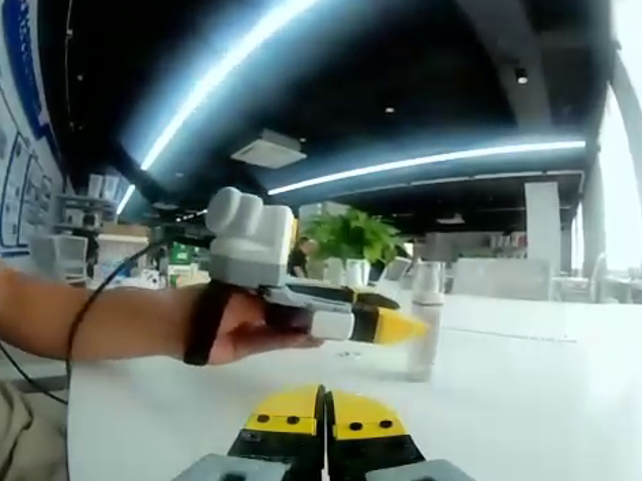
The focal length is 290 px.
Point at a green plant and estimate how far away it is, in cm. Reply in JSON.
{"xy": [350, 239], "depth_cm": 98.2}
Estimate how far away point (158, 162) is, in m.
4.427
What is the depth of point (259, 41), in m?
1.996
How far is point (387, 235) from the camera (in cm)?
101.9
